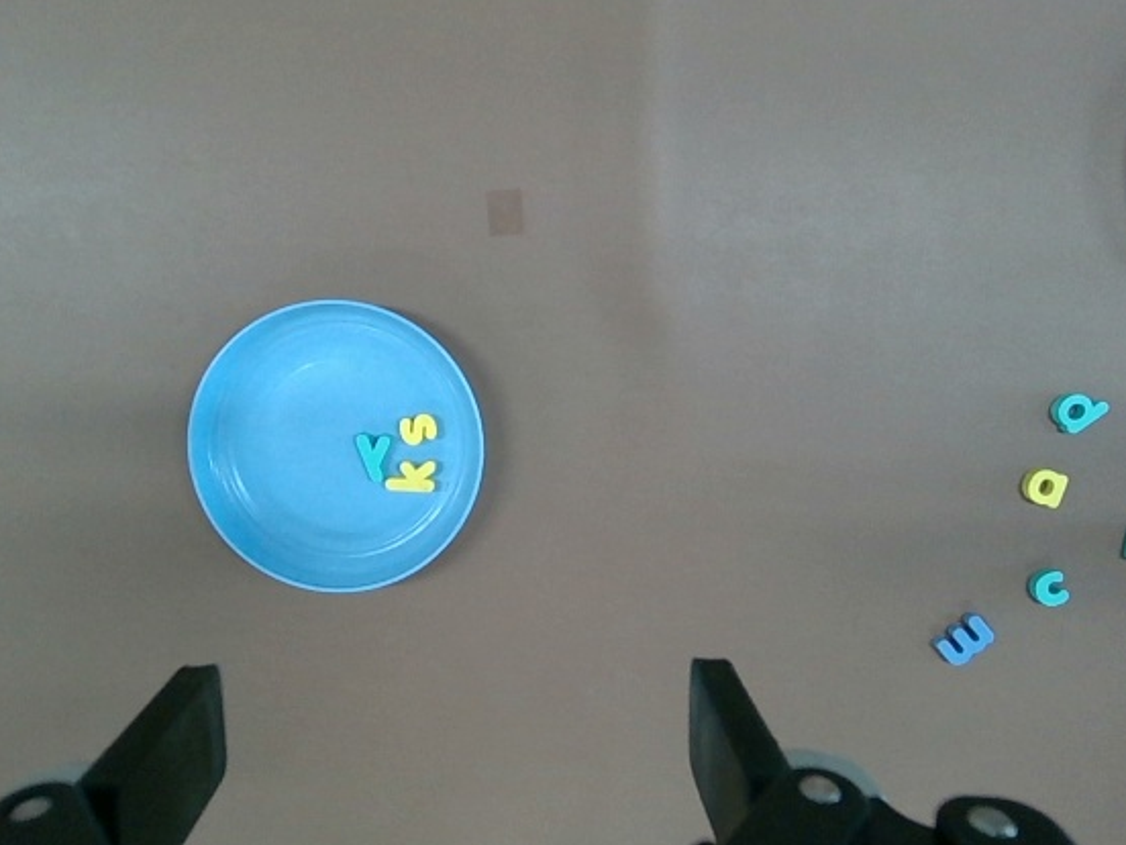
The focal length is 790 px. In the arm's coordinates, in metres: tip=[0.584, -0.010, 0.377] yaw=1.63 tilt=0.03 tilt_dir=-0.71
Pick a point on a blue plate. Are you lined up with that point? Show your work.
Blue plate: at (260, 490)
Spot straight below the gripper: (507, 407)
Error right in the picture ≈ -0.174 m
Error up in the picture ≈ -0.055 m
Picture right, in the arm's axes = (cos(yaw), sin(yaw)) = (cos(1.63), sin(1.63)) = (-0.059, 0.998)
Picture up, in the arm's axes = (-sin(yaw), cos(yaw)) = (-0.998, -0.059)
Move = error right · picture right + error up · picture up = -0.174 · (-0.059, 0.998) + (-0.055) · (-0.998, -0.059) = (0.065, -0.170) m
Goal = tip + move = (0.584, -0.010) + (0.065, -0.170) = (0.649, -0.180) m
Distance to move = √(0.065² + (-0.170)²) = 0.182 m
Lined up (within 0.02 m)? 0.182 ≥ 0.02, so no
